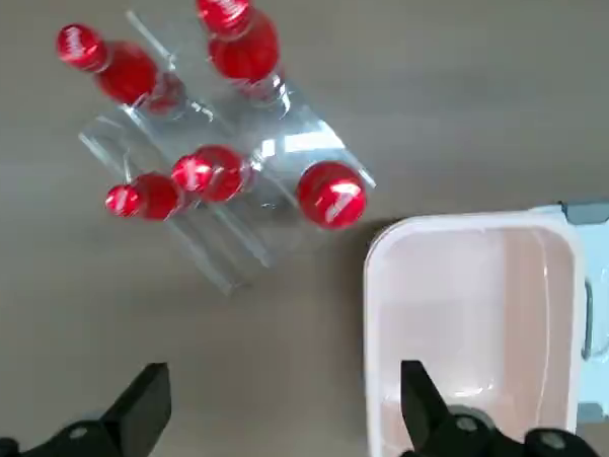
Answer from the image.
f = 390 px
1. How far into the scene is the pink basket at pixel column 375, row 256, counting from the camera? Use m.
~0.417 m.
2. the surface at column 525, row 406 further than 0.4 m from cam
Yes.
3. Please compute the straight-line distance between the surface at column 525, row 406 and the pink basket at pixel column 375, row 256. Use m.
~0.332 m.
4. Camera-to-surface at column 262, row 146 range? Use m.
~0.538 m.
